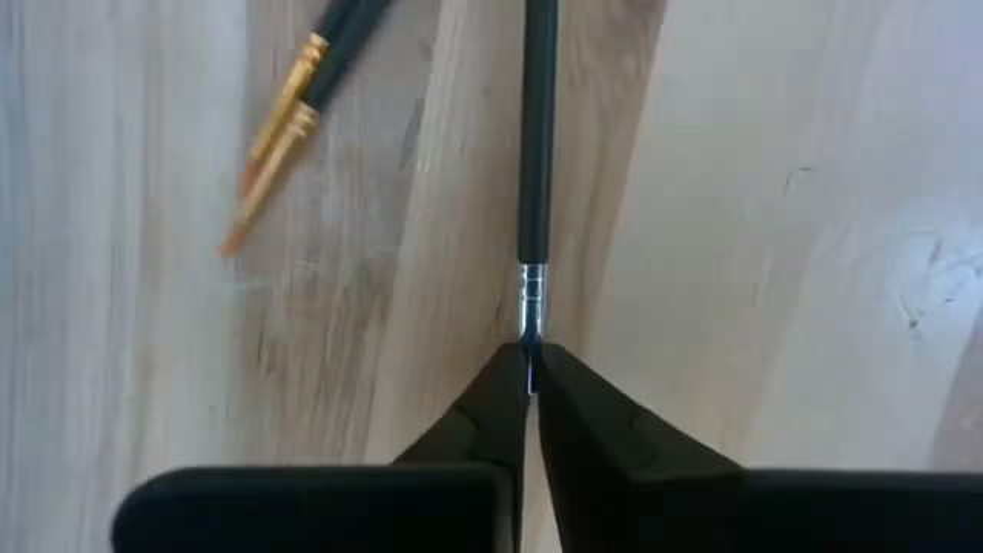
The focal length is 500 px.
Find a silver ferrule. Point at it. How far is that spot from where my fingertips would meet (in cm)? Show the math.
Where the fingertips would meet: at (540, 368), depth ≈ 11.0 cm
Silver ferrule: at (533, 271), depth ≈ 10.1 cm
Forward = object depth − fingertip depth = 10.1 − 11.0 = -0.9 cm
Right of the fingertips ≈ -0.2 cm
Down from the fingertips ≈ -2.1 cm
Distance = √(forward² + right² + down²) = √((-0.9)² + (-0.2)² + (-2.1)²) = 2.3 cm
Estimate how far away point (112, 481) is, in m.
0.105
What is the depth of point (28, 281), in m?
0.096
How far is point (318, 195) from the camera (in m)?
0.096
